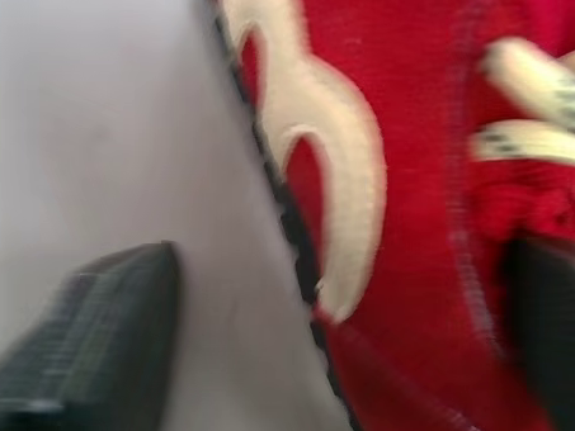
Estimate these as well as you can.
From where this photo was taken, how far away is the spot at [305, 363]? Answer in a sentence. The spot at [305, 363] sits about 0.102 m away.
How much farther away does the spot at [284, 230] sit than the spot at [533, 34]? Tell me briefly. Looks like 0.033 m.
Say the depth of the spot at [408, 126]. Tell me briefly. Depth: 0.077 m.
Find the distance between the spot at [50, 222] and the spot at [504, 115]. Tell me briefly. Just about 0.081 m.
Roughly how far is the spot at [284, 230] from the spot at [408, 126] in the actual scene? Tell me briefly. approx 0.039 m
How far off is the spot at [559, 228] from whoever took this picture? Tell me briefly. About 0.087 m.
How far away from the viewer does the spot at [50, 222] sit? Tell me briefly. About 0.092 m.
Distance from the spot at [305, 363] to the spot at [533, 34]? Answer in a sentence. I'd say 0.072 m.
